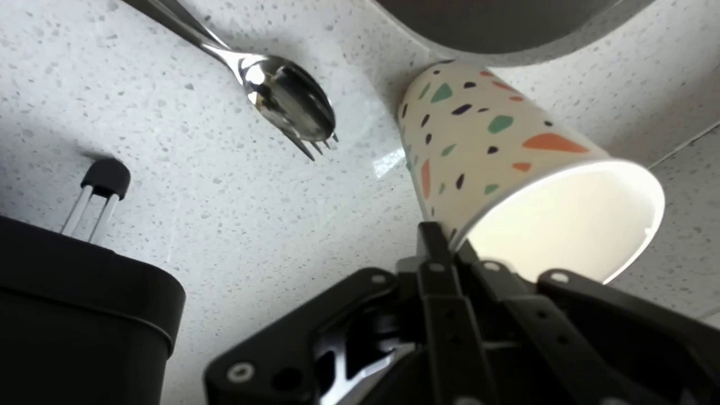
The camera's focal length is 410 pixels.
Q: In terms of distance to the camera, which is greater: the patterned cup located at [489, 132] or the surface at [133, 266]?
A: My answer is the surface at [133, 266].
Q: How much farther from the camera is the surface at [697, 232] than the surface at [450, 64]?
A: That's about 0.051 metres.
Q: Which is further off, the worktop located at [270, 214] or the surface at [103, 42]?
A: My answer is the worktop located at [270, 214].
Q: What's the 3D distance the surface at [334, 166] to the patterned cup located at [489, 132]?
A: It's about 0.114 metres.
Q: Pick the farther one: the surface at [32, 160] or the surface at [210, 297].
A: The surface at [210, 297] is farther.
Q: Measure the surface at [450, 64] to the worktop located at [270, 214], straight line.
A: ~0.143 metres
